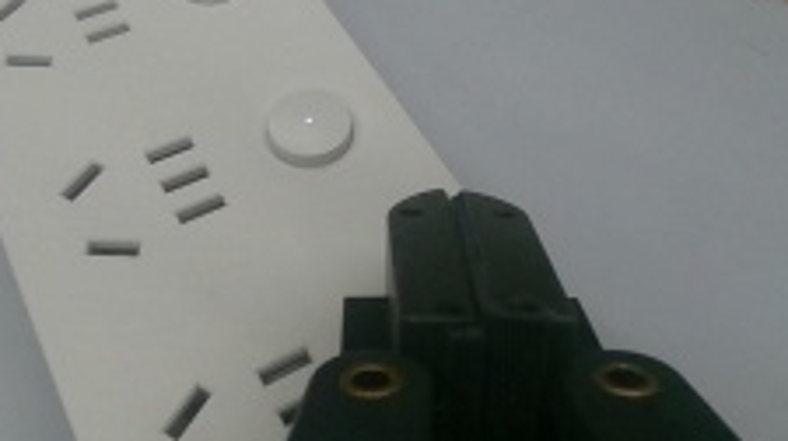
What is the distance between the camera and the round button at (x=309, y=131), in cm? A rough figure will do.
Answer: 12
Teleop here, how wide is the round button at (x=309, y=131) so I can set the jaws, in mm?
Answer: 14
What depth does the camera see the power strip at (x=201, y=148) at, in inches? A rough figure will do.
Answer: 5
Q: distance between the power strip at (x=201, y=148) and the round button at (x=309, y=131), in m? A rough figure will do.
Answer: 0.02
